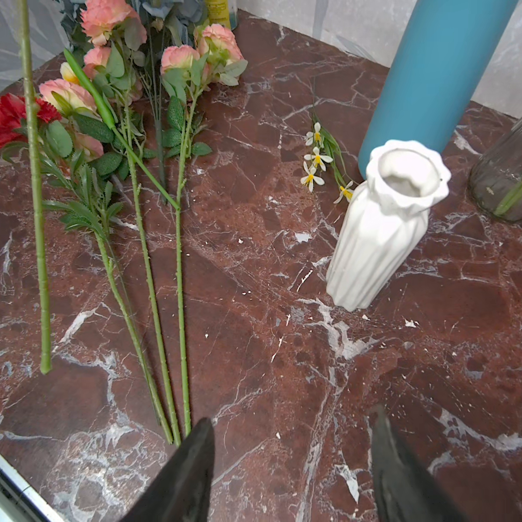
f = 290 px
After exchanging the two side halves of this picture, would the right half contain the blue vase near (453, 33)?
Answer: No.
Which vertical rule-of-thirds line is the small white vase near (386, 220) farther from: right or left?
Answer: Left.
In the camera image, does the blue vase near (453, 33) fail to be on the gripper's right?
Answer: No.
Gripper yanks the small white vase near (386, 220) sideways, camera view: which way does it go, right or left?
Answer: Left.
